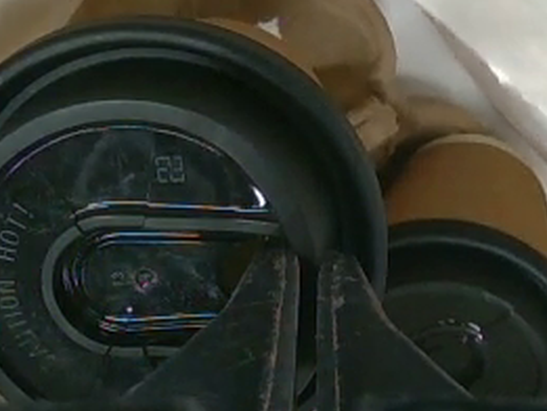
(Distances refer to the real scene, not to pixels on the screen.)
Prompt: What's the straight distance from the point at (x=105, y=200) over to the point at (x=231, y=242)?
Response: 0.9 in

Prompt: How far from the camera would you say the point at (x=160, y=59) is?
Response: 5.6 in

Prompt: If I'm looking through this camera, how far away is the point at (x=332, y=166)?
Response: 5.8 in

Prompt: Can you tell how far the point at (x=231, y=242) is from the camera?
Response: 5.6 in

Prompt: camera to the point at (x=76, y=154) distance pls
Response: 5.5 in

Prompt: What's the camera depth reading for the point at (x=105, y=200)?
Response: 5.6 in

